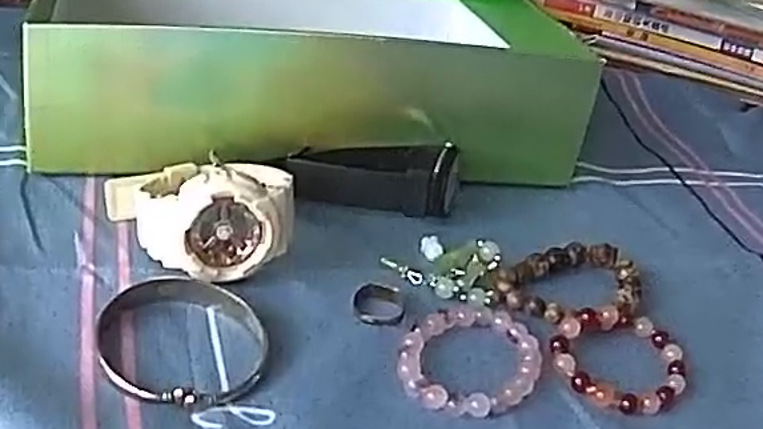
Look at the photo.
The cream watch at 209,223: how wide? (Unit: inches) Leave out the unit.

2.3

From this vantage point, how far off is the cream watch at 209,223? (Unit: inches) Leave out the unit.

11.9

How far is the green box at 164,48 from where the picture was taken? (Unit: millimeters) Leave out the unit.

333

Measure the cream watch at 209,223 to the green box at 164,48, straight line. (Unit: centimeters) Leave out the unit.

8.5

